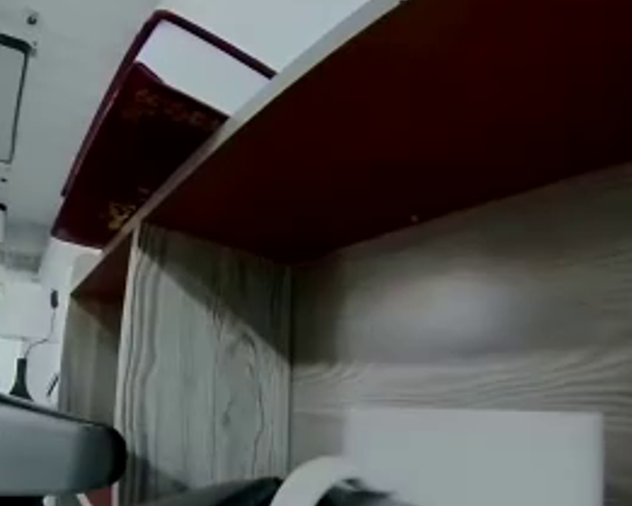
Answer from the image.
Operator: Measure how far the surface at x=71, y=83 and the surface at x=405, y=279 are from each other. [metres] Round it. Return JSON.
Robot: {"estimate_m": 2.63}
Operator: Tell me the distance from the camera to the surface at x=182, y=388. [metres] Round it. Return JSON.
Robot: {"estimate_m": 0.21}
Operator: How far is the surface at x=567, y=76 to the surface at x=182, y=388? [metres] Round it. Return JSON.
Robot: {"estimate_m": 0.25}
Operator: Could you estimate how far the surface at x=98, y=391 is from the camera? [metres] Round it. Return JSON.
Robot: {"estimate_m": 0.41}
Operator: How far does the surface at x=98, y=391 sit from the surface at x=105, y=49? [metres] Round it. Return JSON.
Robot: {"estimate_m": 2.16}
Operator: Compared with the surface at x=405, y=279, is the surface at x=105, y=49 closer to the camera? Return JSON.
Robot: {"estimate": false}
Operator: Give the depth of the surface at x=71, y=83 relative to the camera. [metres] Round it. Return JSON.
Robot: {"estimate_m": 1.99}
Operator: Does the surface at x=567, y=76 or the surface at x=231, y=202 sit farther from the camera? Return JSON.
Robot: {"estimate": "surface at x=231, y=202"}
